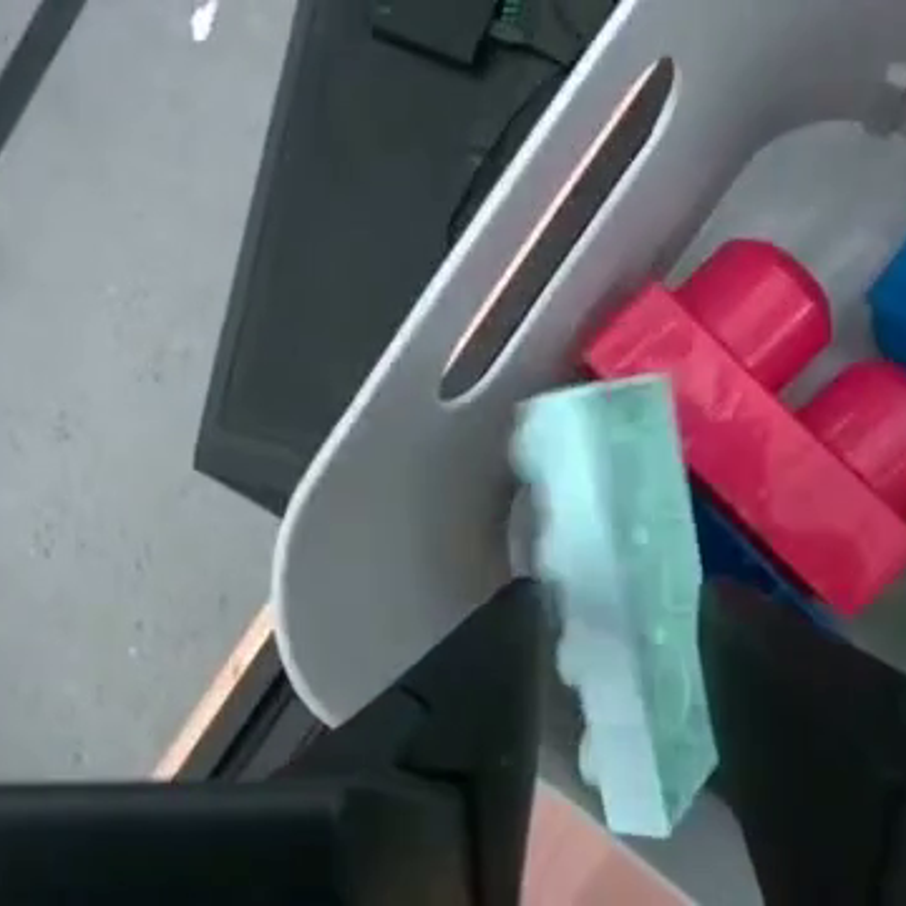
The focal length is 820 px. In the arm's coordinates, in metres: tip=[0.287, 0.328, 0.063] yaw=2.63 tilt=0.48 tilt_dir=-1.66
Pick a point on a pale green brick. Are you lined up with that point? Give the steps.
Pale green brick: pixel (620, 592)
Spot straight below the gripper: (614, 602)
Error right in the picture ≈ 0.001 m
Error up in the picture ≈ 0.002 m
Picture right, in the arm's axes = (cos(yaw), sin(yaw)) = (cos(2.63), sin(2.63)) = (-0.872, 0.490)
Picture up, in the arm's axes = (-sin(yaw), cos(yaw)) = (-0.490, -0.872)
Move = error right × picture right + error up × picture up = 0.001 × (-0.872, 0.490) + 0.002 × (-0.490, -0.872) = (-0.002, -0.001) m
Goal = tip + move = (0.287, 0.328) + (-0.002, -0.001) = (0.285, 0.327) m
Distance to move = √((-0.002)² + (-0.001)²) = 0.002 m
Lined up (within 0.02 m)? 0.002 < 0.02, so yes
